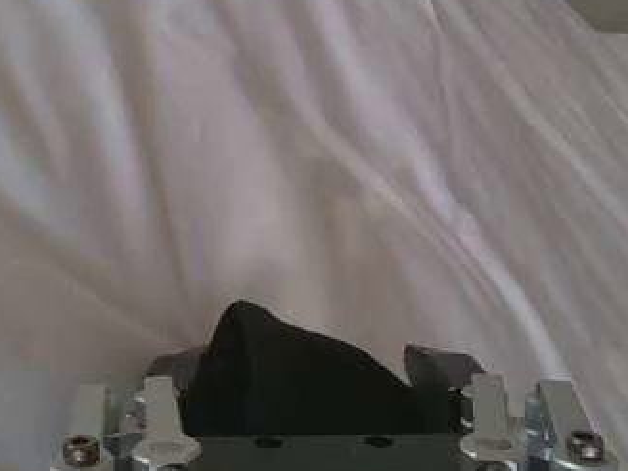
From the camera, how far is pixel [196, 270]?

0.213 m or so.

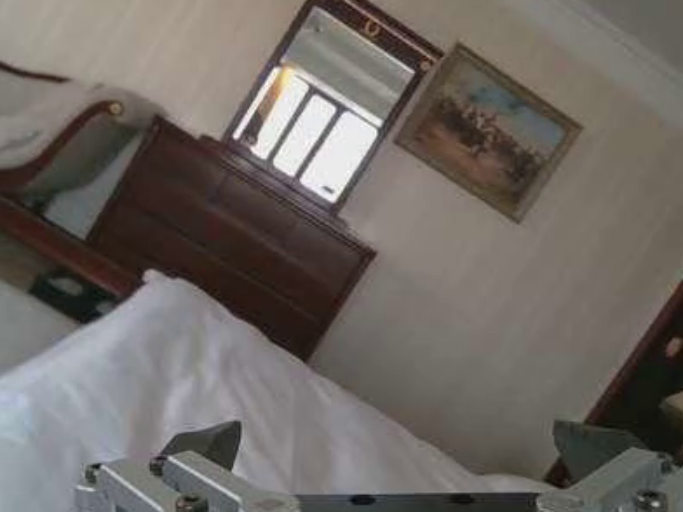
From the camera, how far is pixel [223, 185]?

3.132 m or so.

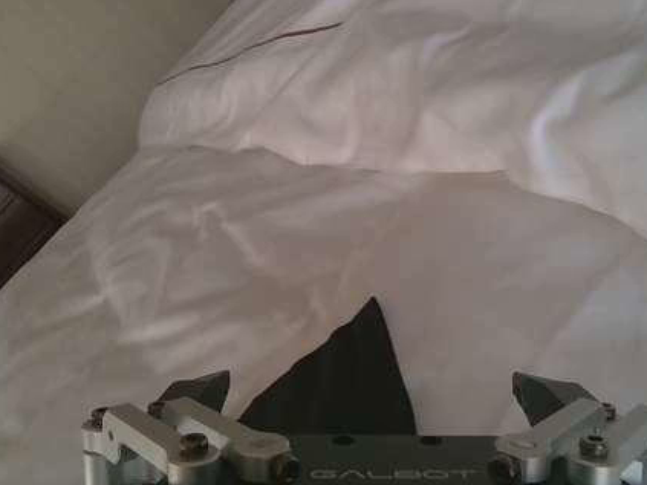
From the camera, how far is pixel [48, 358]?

0.795 m or so.

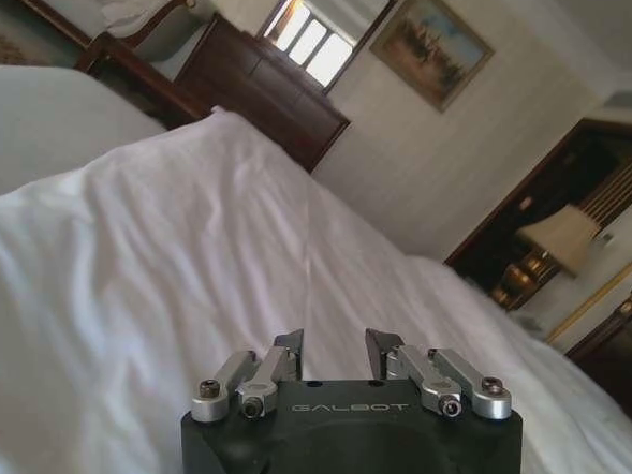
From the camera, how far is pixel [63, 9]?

2.549 m or so.

